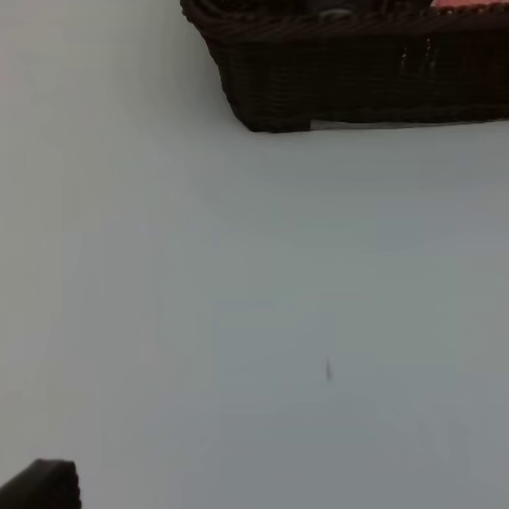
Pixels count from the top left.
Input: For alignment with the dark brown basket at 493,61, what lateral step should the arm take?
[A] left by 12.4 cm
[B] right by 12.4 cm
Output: [B]
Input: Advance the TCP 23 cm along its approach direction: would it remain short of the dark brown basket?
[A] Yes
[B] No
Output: [A]
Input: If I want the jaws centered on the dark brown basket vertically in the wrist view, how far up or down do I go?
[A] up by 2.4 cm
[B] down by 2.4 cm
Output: [A]
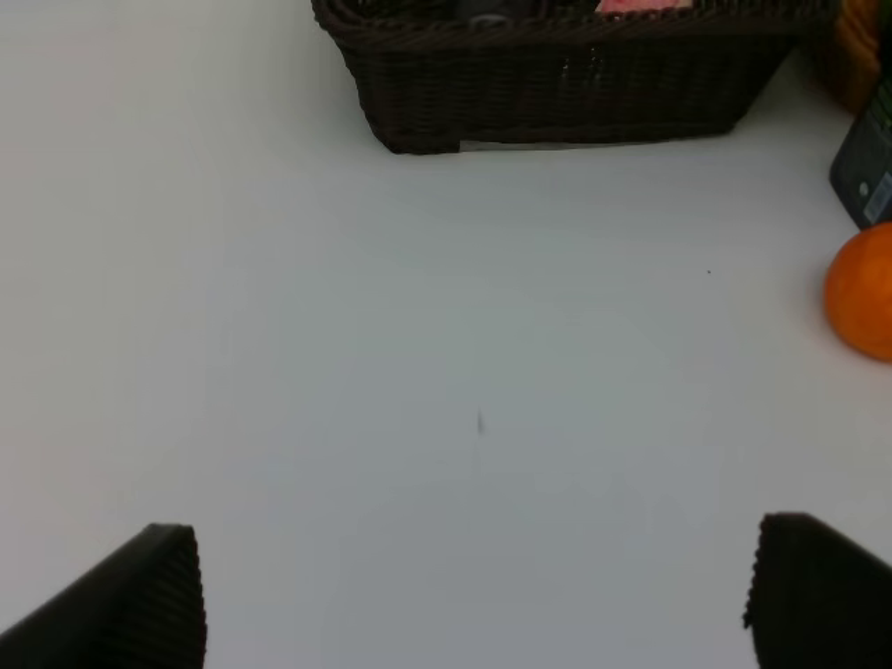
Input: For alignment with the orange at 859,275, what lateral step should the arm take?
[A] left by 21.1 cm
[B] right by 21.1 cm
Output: [B]
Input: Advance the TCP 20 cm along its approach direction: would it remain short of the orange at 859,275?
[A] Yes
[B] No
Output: [A]
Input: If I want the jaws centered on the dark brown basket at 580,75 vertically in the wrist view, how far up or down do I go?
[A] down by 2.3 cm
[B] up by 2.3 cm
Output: [B]
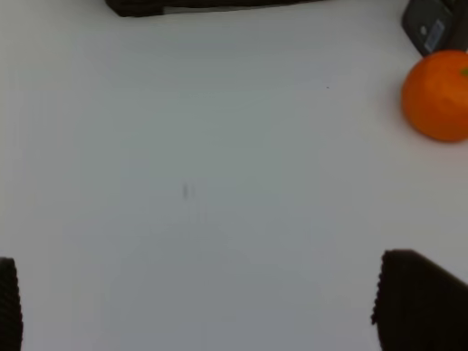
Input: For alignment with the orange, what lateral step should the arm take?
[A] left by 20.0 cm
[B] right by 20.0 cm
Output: [B]
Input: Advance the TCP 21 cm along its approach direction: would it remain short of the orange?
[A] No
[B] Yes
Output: [B]
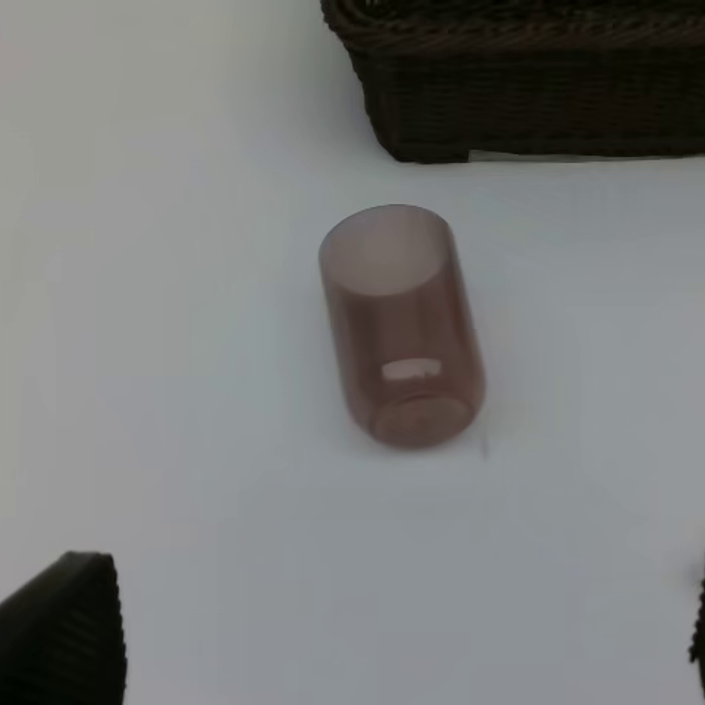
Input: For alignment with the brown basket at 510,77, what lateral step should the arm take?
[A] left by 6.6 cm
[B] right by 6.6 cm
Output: [B]
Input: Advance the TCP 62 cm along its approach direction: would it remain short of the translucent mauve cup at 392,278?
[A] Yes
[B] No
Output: [B]
